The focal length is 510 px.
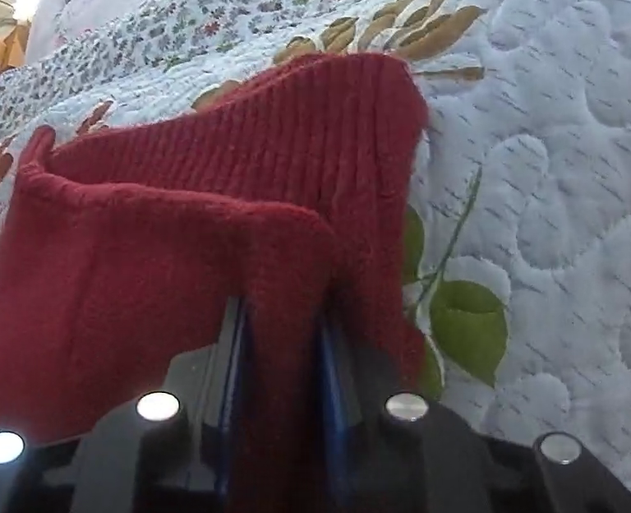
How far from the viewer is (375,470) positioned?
0.074 meters

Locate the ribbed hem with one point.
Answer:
[321,137]

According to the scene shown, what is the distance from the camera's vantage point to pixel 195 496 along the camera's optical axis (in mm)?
68

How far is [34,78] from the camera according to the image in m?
0.539

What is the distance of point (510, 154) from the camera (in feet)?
0.490

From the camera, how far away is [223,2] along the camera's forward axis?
0.349 m

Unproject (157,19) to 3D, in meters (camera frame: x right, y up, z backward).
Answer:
(-0.135, 0.201, -0.384)

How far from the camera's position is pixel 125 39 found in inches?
15.65

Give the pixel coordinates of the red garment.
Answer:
[157,293]

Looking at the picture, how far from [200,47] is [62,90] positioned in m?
0.191

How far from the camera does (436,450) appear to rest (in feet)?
0.233

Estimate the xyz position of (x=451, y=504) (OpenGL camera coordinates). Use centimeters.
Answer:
(1.8, -3.4, -6.0)

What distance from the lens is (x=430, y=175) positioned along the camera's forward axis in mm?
162
